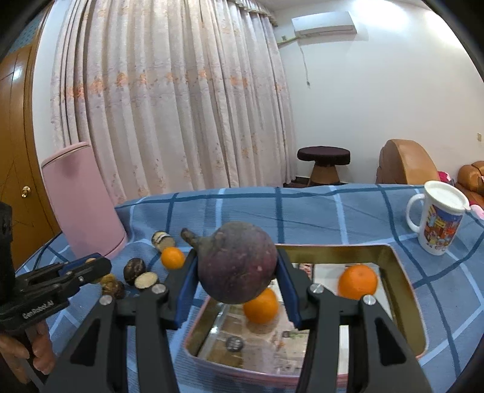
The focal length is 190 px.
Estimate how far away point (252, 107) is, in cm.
166.6
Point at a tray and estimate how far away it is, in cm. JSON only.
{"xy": [269, 359], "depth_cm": 12.4}
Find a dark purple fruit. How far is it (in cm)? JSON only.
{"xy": [237, 259], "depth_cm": 8.9}
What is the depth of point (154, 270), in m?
0.257
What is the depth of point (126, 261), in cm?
27.9
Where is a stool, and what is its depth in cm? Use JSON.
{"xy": [325, 157], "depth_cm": 171.2}
